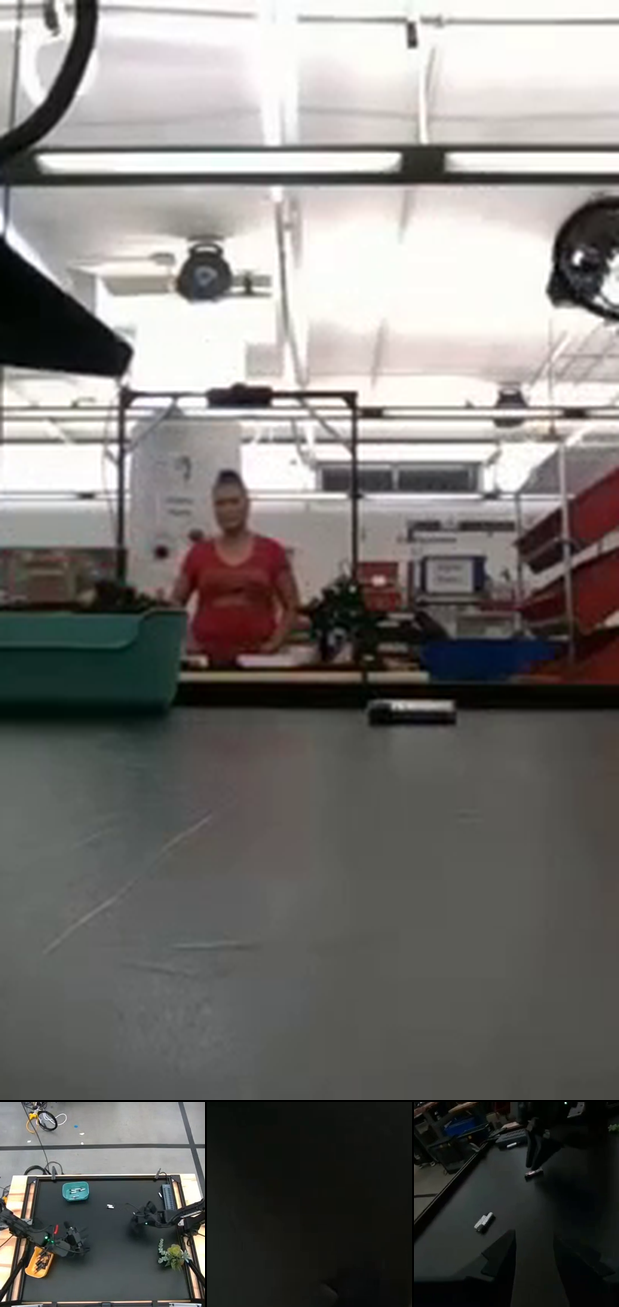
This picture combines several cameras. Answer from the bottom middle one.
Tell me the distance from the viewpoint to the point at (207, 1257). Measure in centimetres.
13.7
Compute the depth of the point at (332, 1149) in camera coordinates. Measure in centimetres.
14.9
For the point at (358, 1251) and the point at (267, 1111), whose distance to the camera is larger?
point at (267, 1111)
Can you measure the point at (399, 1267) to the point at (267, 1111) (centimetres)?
8.5
